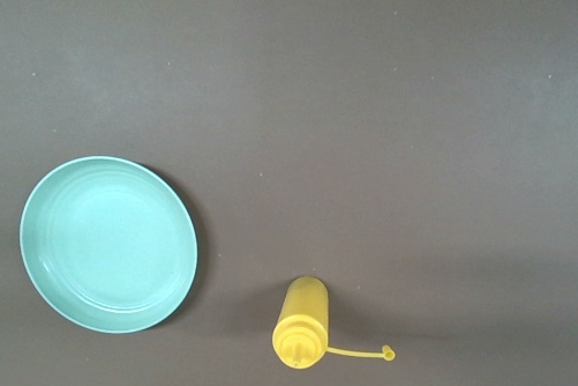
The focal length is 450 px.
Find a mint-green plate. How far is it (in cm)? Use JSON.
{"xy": [107, 236], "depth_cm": 50.6}
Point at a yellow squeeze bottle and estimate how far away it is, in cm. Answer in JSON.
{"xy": [302, 328], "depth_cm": 36.9}
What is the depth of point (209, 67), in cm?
46.7
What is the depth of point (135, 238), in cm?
50.5
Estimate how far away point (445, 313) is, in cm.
51.2
